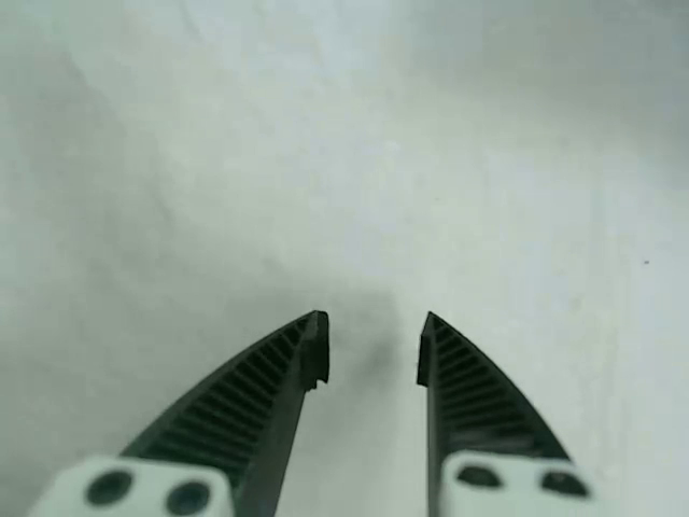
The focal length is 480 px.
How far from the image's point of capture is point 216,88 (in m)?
0.140

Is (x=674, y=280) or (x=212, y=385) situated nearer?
(x=212, y=385)

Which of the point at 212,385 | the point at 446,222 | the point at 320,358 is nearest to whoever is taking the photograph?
the point at 212,385

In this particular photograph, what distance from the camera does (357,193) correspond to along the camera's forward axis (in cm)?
13.9

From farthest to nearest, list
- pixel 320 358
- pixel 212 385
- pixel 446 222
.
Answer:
pixel 446 222
pixel 320 358
pixel 212 385

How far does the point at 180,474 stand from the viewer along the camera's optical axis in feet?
0.233

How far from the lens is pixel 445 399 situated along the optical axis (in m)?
0.099

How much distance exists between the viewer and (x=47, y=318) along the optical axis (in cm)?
13.4

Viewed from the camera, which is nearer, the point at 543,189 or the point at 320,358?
the point at 320,358

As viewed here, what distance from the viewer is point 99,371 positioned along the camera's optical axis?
13.3 centimetres

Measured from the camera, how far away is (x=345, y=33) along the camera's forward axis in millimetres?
142

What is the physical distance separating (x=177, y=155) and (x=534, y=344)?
0.374 ft

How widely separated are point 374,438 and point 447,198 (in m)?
0.070

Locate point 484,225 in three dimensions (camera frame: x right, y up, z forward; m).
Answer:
(0.037, 0.010, 0.139)

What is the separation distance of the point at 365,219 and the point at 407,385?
0.048 m

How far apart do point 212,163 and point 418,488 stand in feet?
0.351

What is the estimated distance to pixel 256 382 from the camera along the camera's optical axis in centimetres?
9.8

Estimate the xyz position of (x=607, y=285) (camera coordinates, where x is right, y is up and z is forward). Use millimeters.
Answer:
(72, -8, 139)

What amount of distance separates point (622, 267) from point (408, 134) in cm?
7.2

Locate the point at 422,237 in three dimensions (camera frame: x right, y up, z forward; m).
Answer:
(0.019, 0.006, 0.138)

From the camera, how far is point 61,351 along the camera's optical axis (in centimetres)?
13.3

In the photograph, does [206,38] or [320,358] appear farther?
[206,38]

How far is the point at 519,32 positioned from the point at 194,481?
5.60 inches
